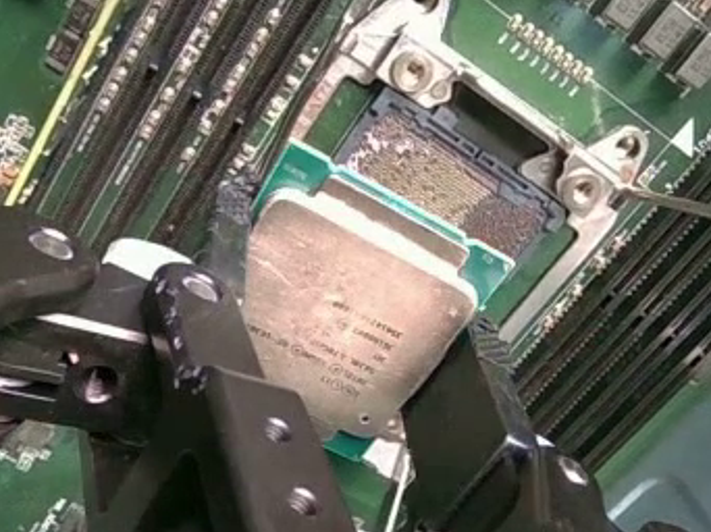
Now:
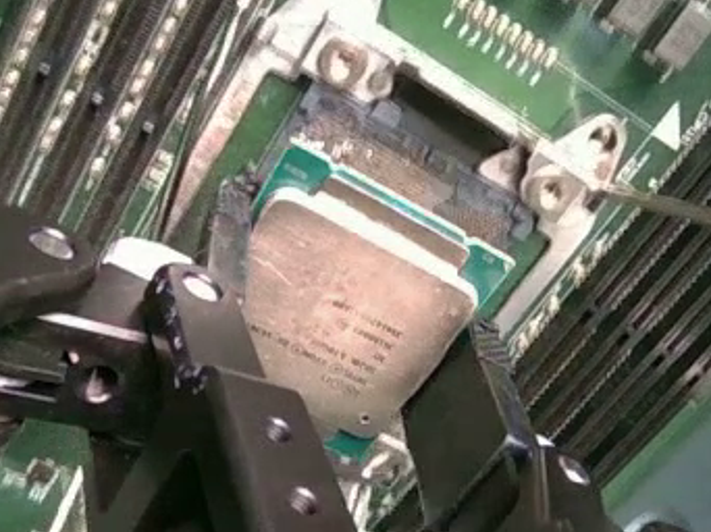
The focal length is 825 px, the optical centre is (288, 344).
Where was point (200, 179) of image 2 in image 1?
hidden
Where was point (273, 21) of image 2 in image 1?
[354, 34]
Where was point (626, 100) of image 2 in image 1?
[650, 114]
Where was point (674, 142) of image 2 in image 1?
[689, 150]
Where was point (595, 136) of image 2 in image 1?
[621, 144]
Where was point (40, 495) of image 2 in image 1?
hidden
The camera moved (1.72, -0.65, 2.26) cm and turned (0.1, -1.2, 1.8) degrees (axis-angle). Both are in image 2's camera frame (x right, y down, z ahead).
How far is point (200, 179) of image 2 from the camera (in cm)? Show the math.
In image 1: hidden, so can't triangulate
Depth ~ 15.7 cm
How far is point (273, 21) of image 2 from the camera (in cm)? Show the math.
In image 1: (354, 34)
Lens distortion: small
Without the rotation = (354, 34) rotated by (-0.1, 1.2, -1.8) degrees = (362, 33)
Shift in x = 362 - 273 = 89 px
Pixels from centre = 362 - 288 = 74 px
Depth = (focal length * move right - pixels from centre * move ahead) / shift = (825 * 1.72 - 74 * 2.26) / 89 = (1419 - 167.24) / 89 = 1251.76 / 89 = 14.1 cm
